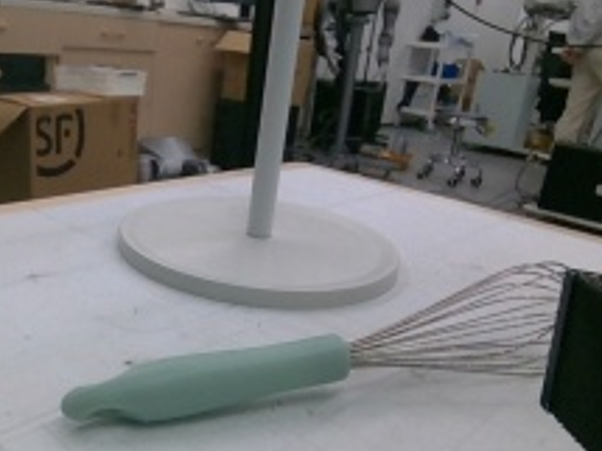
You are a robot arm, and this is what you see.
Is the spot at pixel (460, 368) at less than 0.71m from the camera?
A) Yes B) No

A)

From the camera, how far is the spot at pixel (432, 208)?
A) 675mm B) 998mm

A)

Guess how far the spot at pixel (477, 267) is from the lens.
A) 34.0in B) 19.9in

B)

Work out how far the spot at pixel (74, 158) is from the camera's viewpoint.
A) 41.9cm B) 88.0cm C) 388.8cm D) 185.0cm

D)

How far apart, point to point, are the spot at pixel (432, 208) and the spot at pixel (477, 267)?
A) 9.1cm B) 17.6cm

B)

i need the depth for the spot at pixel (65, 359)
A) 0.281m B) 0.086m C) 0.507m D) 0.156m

A)

